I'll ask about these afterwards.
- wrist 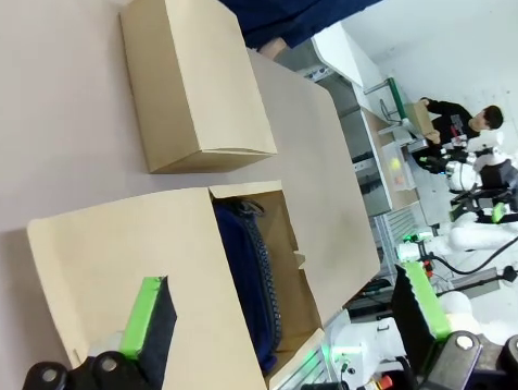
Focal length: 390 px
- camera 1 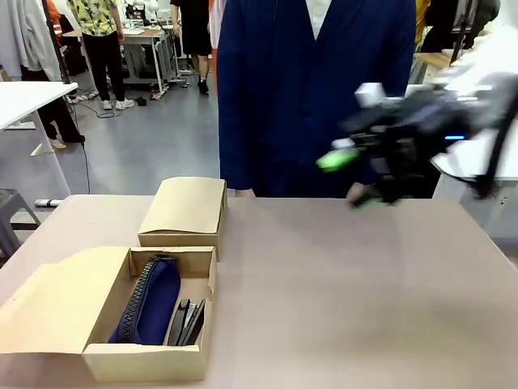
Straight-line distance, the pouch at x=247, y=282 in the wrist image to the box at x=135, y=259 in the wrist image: 17.2 centimetres.
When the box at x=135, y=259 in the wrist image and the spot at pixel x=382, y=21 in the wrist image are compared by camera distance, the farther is the spot at pixel x=382, y=21 in the wrist image.
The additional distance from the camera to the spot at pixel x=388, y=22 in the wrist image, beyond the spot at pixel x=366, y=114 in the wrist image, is 41.2 centimetres.
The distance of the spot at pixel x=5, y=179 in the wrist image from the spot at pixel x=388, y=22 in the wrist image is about 308.2 centimetres.
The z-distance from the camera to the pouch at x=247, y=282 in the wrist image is 46.4 centimetres.
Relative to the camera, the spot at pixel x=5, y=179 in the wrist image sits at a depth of 30.9 centimetres.
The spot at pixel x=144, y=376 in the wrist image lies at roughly 10.0 centimetres from the camera.
